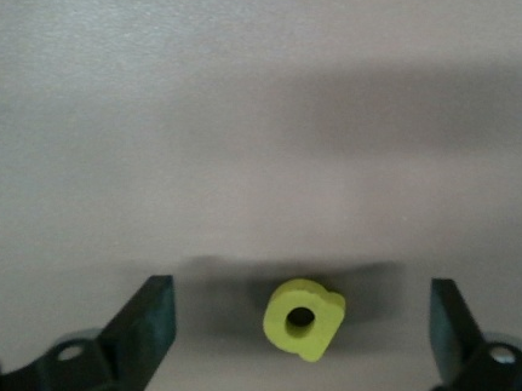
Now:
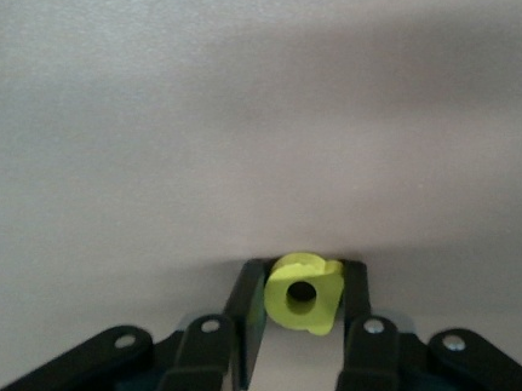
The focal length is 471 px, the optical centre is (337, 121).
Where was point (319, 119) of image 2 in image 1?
[315, 152]
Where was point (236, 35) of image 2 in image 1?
[244, 72]
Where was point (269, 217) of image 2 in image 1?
[263, 242]
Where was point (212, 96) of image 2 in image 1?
[217, 126]
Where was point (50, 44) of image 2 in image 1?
[66, 69]
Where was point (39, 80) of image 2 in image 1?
[52, 102]
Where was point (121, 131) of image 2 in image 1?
[127, 154]
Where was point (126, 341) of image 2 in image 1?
on the gripper
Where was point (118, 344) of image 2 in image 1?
on the gripper
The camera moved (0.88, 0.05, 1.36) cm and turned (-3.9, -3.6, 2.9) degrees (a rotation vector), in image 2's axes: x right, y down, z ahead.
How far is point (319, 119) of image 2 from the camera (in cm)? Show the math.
In image 1: (315, 152)
Lens distortion: small
Without the rotation = (315, 152) rotated by (3.9, 3.6, -2.9) degrees = (345, 120)
Shift in x = 345 − 319 = 26 px
Pixels from centre = 345 − 337 = 8 px
Depth = (focal length × move right − pixels from centre × move ahead) / shift = (471 × 0.88 − 8 × 1.36) / 26 = (414.48 − 10.88) / 26 = 403.6 / 26 = 15.5 cm
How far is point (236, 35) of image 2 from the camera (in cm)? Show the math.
In image 1: (244, 72)
Lens distortion: small
Without the rotation = (244, 72) rotated by (3.9, 3.6, -2.9) degrees = (271, 44)
Shift in x = 271 − 236 = 35 px
Pixels from centre = 271 − 337 = -66 px
Depth = (focal length × move right − pixels from centre × move ahead) / shift = (471 × 0.88 − (-66) × 1.36) / 35 = (414.48 − (-89.76)) / 35 = 504.24 / 35 = 14.4 cm
